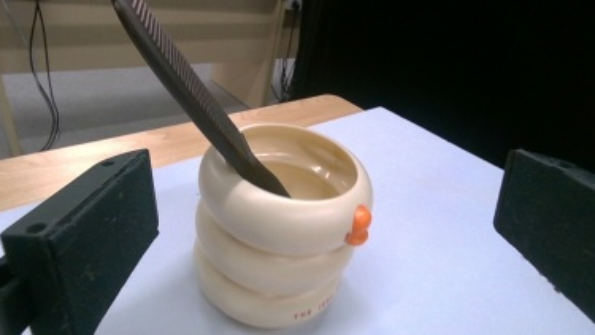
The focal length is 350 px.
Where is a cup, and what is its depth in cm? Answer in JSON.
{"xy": [281, 235], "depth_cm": 17.0}
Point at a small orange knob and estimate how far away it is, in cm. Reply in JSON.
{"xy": [360, 227], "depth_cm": 17.9}
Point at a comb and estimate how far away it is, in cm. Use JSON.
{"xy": [183, 84], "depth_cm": 13.9}
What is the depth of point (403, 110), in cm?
130.1
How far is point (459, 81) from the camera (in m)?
1.128
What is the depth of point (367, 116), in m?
0.526
